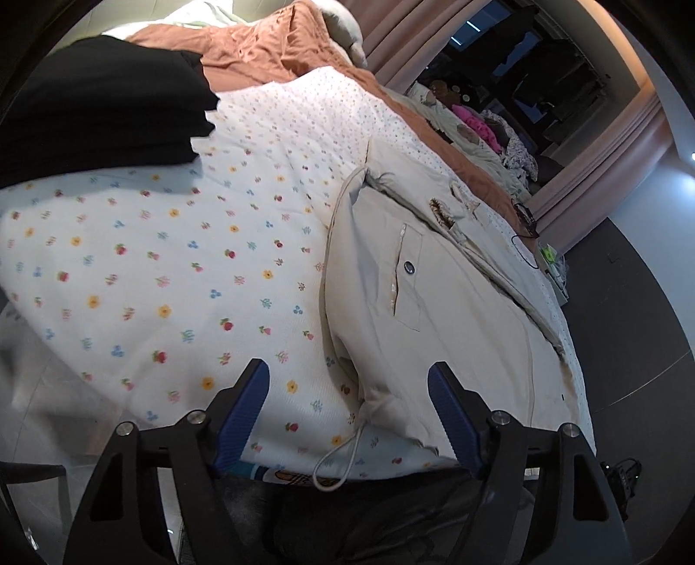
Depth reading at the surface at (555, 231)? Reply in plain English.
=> The distance between the lens and the surface at (555, 231) is 58.6 inches.
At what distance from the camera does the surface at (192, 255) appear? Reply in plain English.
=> Judging by eye, the surface at (192, 255) is 5.6 inches from the camera.
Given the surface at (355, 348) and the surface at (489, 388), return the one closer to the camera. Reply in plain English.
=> For the surface at (355, 348) versus the surface at (489, 388), closer to the camera is the surface at (355, 348).
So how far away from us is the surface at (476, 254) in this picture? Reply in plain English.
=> Judging by eye, the surface at (476, 254) is 16.2 inches from the camera.
